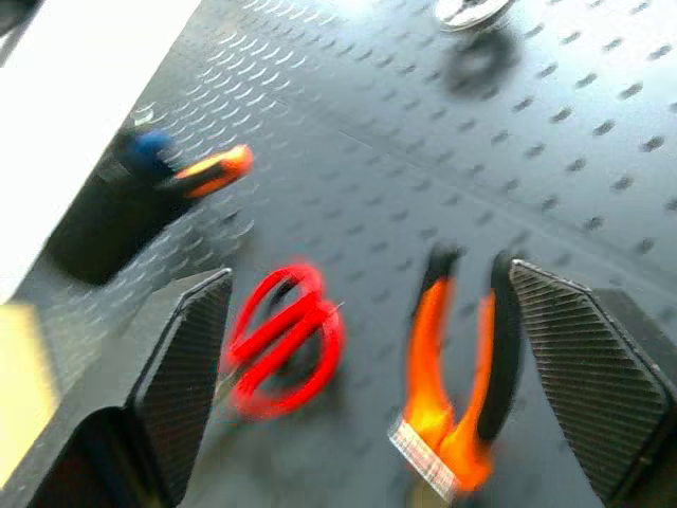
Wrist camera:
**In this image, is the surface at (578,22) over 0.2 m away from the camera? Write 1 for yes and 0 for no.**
1

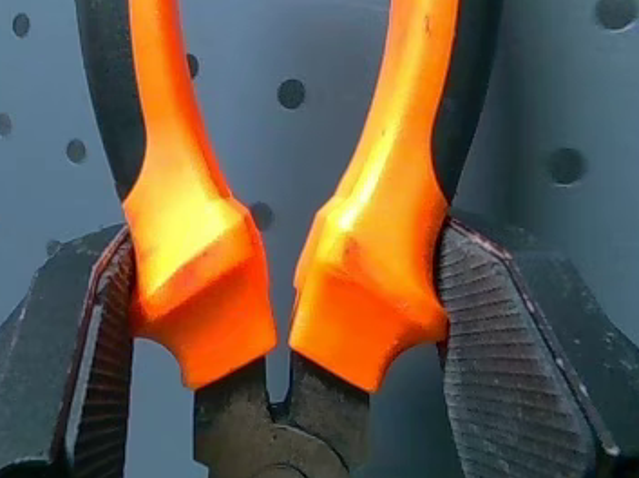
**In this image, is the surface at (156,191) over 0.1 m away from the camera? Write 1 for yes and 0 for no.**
0

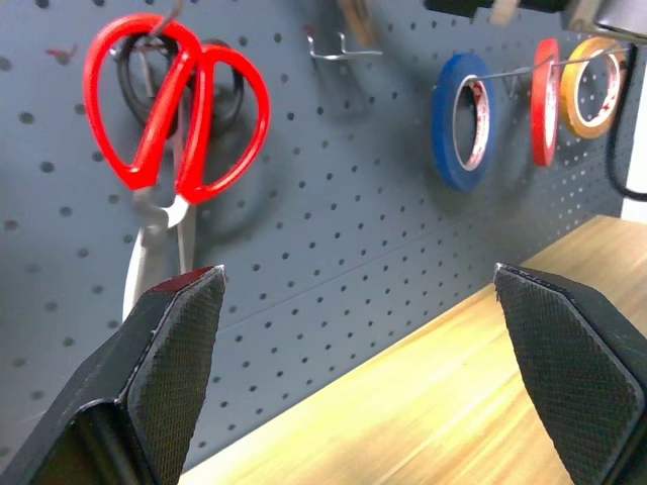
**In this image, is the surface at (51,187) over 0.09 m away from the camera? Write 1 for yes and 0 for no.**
1

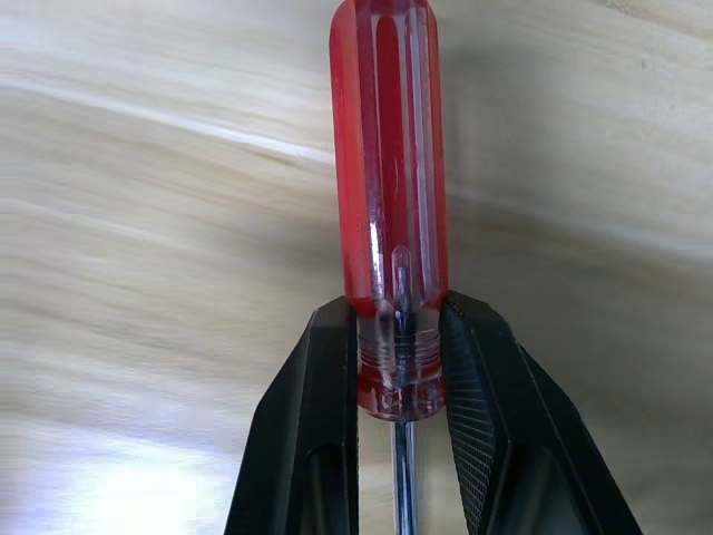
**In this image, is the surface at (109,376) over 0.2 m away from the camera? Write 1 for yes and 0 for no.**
0

